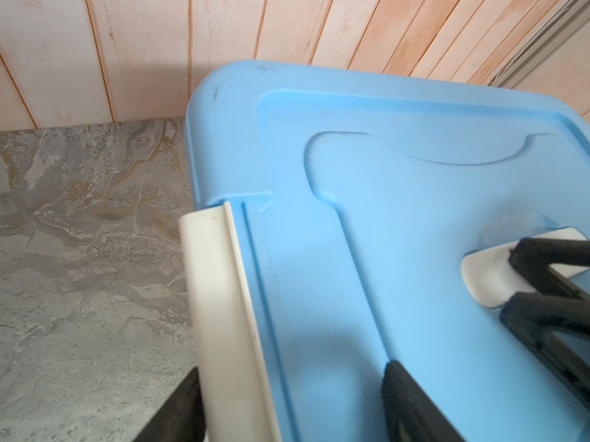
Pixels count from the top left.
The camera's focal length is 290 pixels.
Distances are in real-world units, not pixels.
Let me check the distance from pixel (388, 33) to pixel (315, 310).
Close to 15.5 inches.
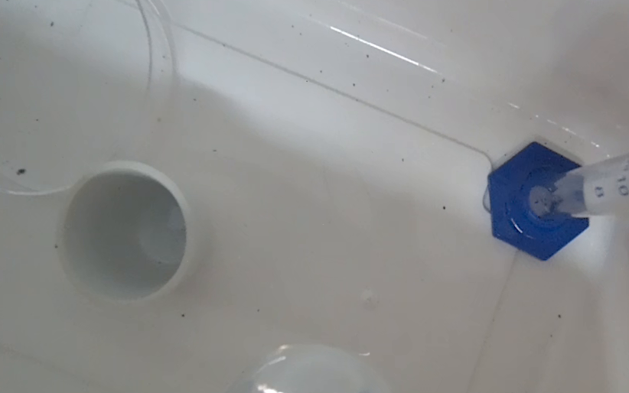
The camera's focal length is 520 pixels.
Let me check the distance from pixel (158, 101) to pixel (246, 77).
Close to 1.4 inches.
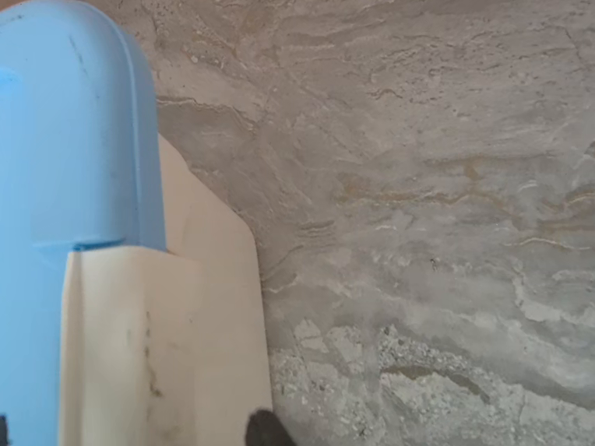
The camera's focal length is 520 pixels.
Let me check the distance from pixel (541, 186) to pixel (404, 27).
Close to 3.7 inches.
